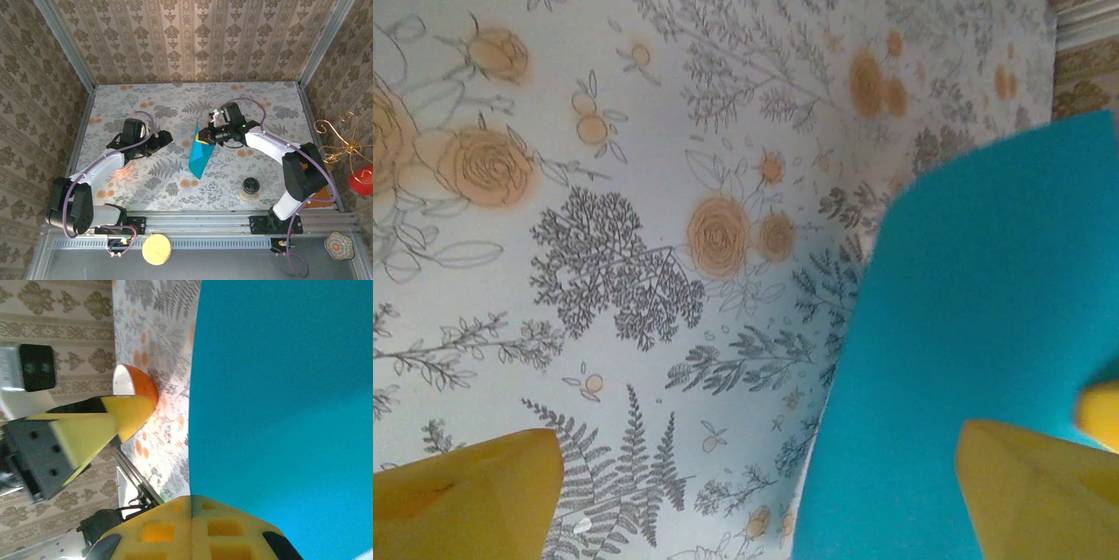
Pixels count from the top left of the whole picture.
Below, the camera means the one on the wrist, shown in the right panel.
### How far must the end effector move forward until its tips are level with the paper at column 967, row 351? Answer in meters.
0.075 m

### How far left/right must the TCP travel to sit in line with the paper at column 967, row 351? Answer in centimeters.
8.2 cm to the right

